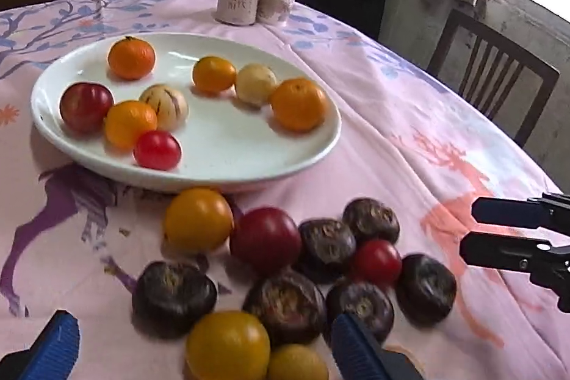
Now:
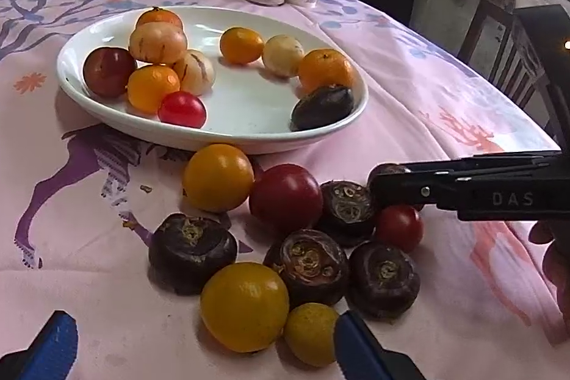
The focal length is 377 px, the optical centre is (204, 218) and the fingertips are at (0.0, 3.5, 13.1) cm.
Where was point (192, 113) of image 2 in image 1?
[167, 152]
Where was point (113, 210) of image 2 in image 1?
[94, 254]
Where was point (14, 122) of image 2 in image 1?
out of view
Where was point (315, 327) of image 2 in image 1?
[295, 367]
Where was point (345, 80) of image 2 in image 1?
[318, 112]
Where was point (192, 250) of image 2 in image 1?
[174, 299]
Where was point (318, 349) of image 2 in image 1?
out of view
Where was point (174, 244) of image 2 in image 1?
[156, 294]
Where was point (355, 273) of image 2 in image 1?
[332, 312]
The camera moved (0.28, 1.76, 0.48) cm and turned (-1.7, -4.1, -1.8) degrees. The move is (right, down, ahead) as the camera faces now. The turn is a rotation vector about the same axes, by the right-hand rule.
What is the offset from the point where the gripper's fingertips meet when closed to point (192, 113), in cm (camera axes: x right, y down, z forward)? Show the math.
Match in image 1: (167, 152)
Lens distortion: too large to triangulate
Estimated depth ≈ 23.1 cm
Right of the camera ≈ -0.8 cm
Down from the camera ≈ -6.6 cm
From the fingertips = (right, down, depth) - fingertips = (-0.8, -6.6, 23.1) - (0.0, 3.5, 13.1) = (-0.8, -10.1, 10.0) cm
Would closing now pinch that exact spot? no
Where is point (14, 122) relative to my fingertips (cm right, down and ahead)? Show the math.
Match in image 1: out of view, so can't triangulate
Estimated depth ≈ 26.0 cm
Right of the camera ≈ -14.8 cm
Down from the camera ≈ -7.5 cm
From the fingertips = (right, down, depth) - fingertips = (-14.8, -7.5, 26.0) - (0.0, 3.5, 13.1) = (-14.8, -11.0, 12.9) cm
Would closing now pinch that exact spot? no
